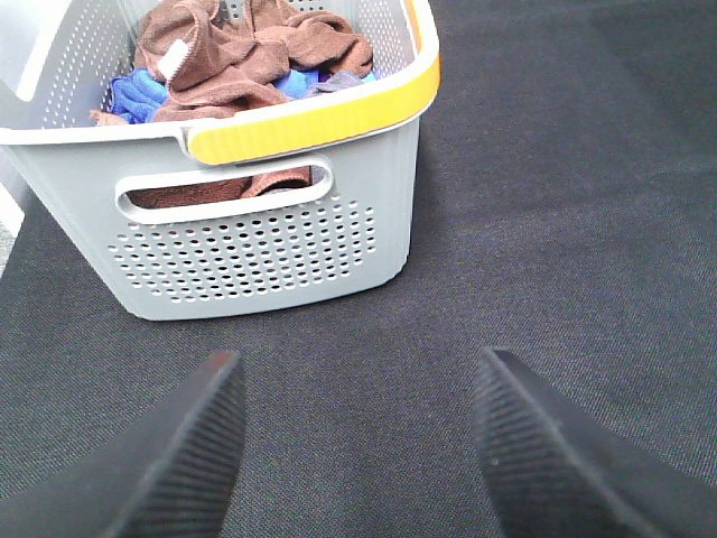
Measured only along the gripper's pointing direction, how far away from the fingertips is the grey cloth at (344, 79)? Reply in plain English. 437 mm in the pointing direction.
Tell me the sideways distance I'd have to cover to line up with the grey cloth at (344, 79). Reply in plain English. It's 5 mm left.
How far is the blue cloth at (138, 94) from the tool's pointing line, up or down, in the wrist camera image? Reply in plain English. Jog 23 mm up.
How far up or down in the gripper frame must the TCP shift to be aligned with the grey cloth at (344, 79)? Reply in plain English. That's 33 mm up, gripper frame.
